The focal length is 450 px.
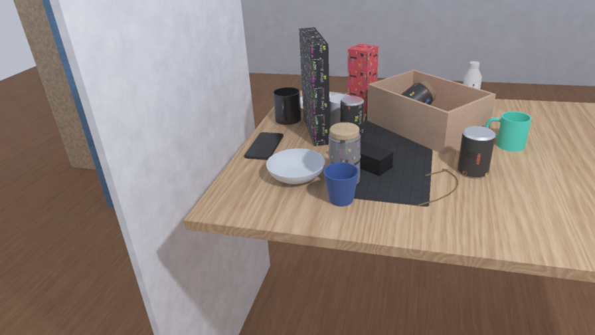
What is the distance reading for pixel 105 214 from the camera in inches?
105.25

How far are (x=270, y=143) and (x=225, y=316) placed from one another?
0.773m

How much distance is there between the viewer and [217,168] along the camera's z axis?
4.996 ft

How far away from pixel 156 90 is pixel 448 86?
84.6 cm

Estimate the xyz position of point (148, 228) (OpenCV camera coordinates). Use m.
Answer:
(-0.381, 0.157, 1.149)

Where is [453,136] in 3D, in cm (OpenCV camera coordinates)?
(42.0, -8.3, 120.7)

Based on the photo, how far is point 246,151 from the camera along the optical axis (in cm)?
126.9

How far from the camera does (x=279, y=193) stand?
1.088 metres

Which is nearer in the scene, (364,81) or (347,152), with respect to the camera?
(347,152)

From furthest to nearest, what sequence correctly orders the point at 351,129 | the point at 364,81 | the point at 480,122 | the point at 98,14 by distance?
the point at 364,81 → the point at 480,122 → the point at 351,129 → the point at 98,14

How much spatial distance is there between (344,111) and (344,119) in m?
0.025

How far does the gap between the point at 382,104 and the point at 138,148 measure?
27.73 inches

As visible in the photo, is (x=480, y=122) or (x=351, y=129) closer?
(x=351, y=129)

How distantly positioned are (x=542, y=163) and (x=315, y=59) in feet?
2.085

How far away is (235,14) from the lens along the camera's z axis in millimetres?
1560

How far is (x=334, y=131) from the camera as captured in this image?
103.0 centimetres

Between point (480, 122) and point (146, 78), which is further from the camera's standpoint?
point (480, 122)

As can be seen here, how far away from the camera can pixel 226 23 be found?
4.901 ft

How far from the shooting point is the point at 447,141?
1.198 m

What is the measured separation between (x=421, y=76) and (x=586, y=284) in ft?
4.331

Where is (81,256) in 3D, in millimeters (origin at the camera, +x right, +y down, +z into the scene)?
(-1128, 466, 2345)

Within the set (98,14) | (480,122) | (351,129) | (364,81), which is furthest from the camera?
(364,81)

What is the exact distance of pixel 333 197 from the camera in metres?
1.020
